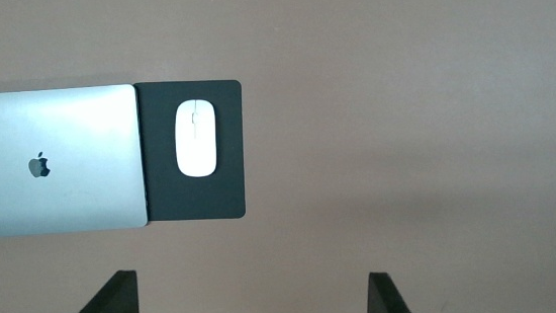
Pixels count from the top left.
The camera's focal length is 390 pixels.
> From this photo, how wide is the white mouse, in cm? A rough figure will do. Write numbers in words.
Six centimetres
> Give an estimate of the overall length of the white mouse. Give it in cm. A rough figure will do. Write numbers in words.
Eleven centimetres
> Please tell me the depth of the laptop as seen from the camera. Give it in cm. A rough figure will do. Write numbers in words.
Fifty-seven centimetres
